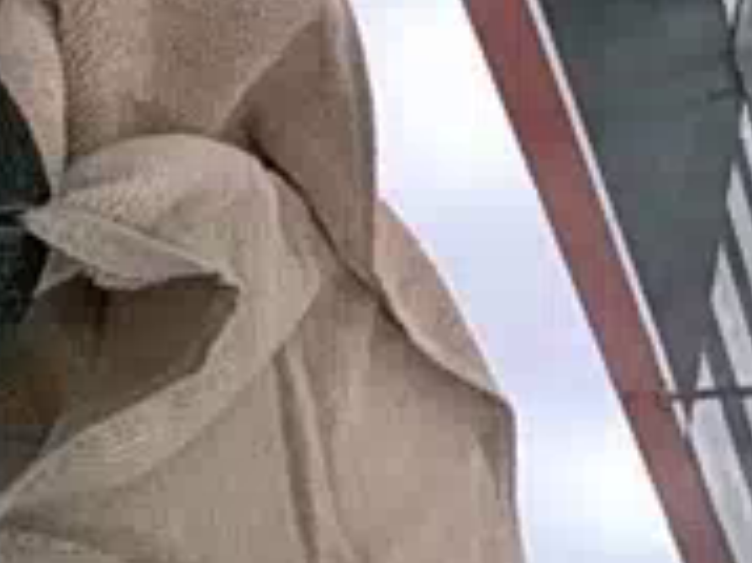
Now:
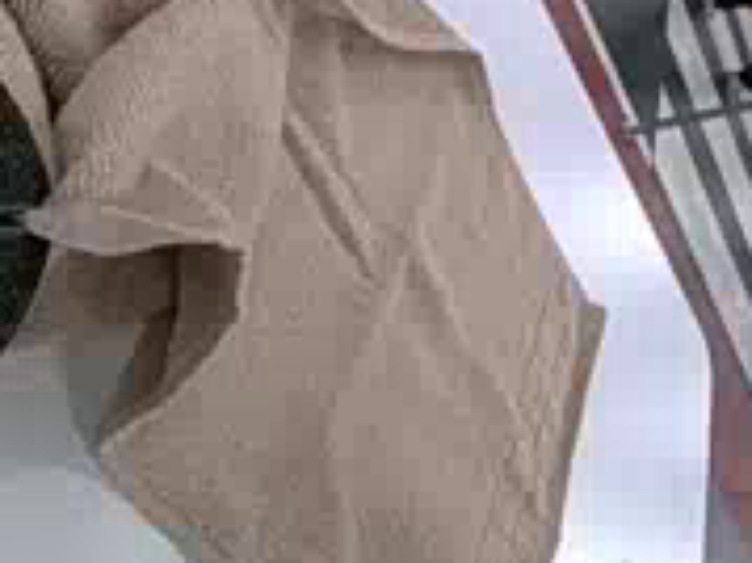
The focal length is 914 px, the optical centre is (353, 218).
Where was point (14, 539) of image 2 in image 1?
out of view
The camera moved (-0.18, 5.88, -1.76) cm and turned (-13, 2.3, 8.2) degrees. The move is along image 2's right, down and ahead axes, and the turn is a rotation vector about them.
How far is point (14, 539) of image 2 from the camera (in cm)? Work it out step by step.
Match in image 1: out of view, so can't triangulate
Depth ~ 28.7 cm
